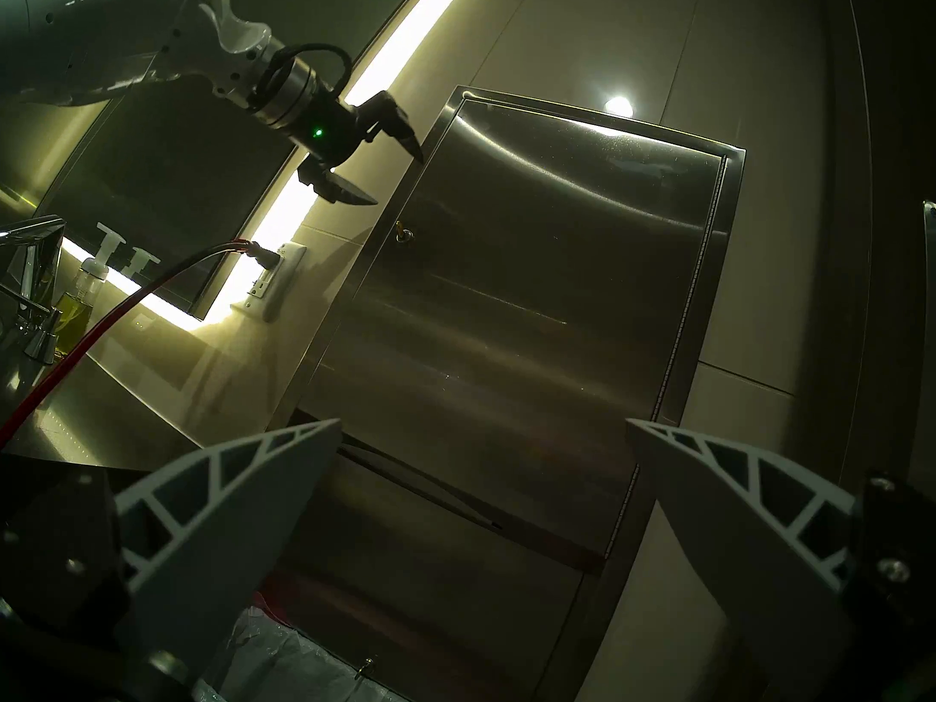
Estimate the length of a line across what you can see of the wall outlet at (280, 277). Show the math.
Real span ~ 12.2 cm
Edge pixels: (249, 316), (305, 247)
Span in pixels = sqrt((305 - 249)**2 + (316 - 247)**2) = 89 px
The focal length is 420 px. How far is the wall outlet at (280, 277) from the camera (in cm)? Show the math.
Depth = focal length * real span / span in pixels = 420 * 12.2 / 89 = 57.6 cm
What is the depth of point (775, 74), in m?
0.564
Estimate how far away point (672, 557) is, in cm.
38.5
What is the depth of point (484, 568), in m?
0.417
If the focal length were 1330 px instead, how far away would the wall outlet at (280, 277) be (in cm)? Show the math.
Depth = focal length * real span / span in pixels = 1330 * 12.2 / 89 = 182.3 cm
